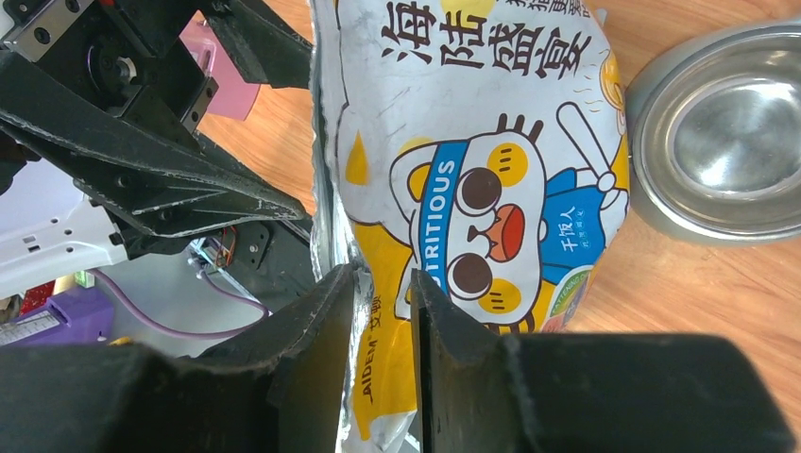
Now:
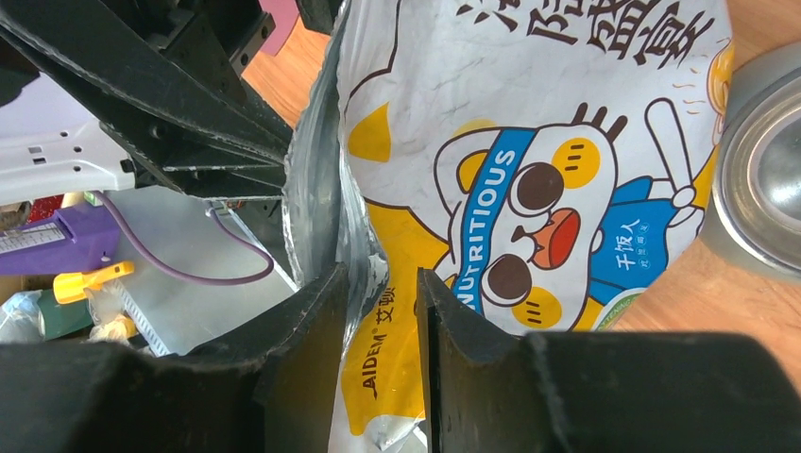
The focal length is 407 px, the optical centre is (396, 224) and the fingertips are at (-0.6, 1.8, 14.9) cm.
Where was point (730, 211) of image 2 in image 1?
[659, 191]
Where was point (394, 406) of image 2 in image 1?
[388, 406]
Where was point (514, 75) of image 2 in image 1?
[438, 98]
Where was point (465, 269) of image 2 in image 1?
[425, 267]
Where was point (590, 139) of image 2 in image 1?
[516, 142]
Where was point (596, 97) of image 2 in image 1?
[512, 108]
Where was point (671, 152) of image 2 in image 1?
[585, 145]
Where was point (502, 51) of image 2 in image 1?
[423, 80]
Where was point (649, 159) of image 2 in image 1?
[568, 153]
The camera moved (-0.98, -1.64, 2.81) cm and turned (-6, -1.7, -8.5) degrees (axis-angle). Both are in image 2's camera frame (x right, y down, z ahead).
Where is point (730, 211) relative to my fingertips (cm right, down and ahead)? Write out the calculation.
Same point in image 1: (659, 191)
Lens distortion: small
With the camera's turn undone = (659, 191) rotated by (6, 1.7, 8.5) degrees = (684, 188)
Parallax in x = 684 − 730 = -46 px
Pixels from centre = 684 − 396 = 288 px
Depth = (focal length × move right − pixels from centre × move ahead) ÷ parallax = (407 × (-0.98) − 288 × 2.81) ÷ (-46) = (-398.86 − 809.28) ÷ (-46) = -1208.14 ÷ (-46) = 26.3 cm
Right of the camera ≈ 21.9 cm
Down from the camera ≈ -0.8 cm
Offset = (right, down, depth) − fingertips = (21.9, -0.8, 26.3) − (-0.6, 1.8, 14.9) = (22.5, -2.6, 11.4) cm
Is that point where the fingertips would close? no
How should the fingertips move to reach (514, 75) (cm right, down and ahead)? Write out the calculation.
Same point in image 1: (438, 98)
Lens distortion: small
With the camera's turn undone = (438, 98) rotated by (6, 1.7, 8.5) degrees = (474, 58)
Parallax in x = 474 − 514 = -40 px
Pixels from centre = 474 − 396 = 78 px
Depth = (focal length × move right − pixels from centre × move ahead) ÷ parallax = (407 × (-0.98) − 78 × 2.81) ÷ (-40) = (-398.86 − 219.18) ÷ (-40) = -618.04 ÷ (-40) = 15.5 cm
Right of the camera = (x − centre x) × depth ÷ focal length = (514 − 396) × 15.5 ÷ 407 = 4.5 cm
Down from the camera = (y − centre y) × depth ÷ focal length = (75 − 224) × 15.5 ÷ 407 = -5.7 cm
Offset = (right, down, depth) − fingertips = (4.5, -5.7, 15.5) − (-0.6, 1.8, 14.9) = (5.1, -7.5, 0.6) cm
Is that point where the fingertips would close? no
